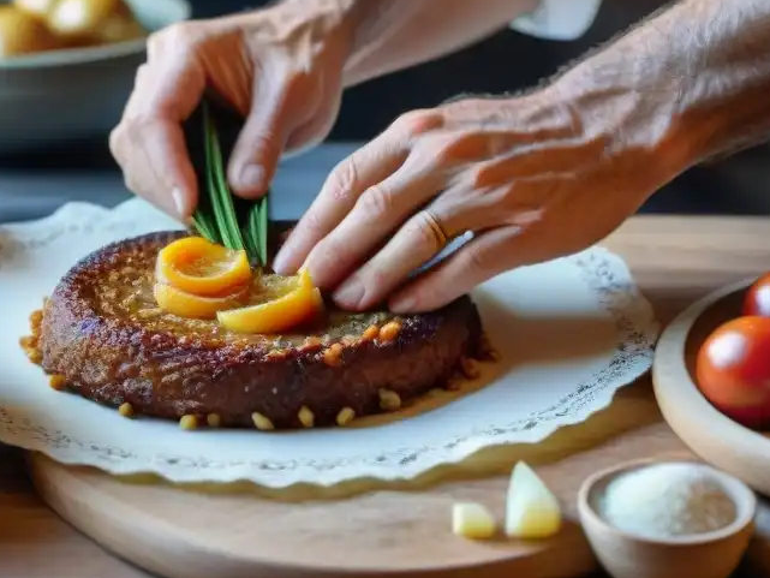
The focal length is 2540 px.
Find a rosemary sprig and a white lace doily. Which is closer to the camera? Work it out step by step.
Rosemary sprig: at (216, 189), depth ~ 126.7 cm
White lace doily: at (513, 398), depth ~ 114.8 cm
Comparison: 114.8 < 126.7
Closer to the camera: white lace doily
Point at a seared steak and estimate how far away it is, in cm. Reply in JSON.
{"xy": [232, 365], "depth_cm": 112.0}
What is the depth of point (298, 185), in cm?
147.8
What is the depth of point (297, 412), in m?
1.125
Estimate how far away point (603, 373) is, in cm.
116.6
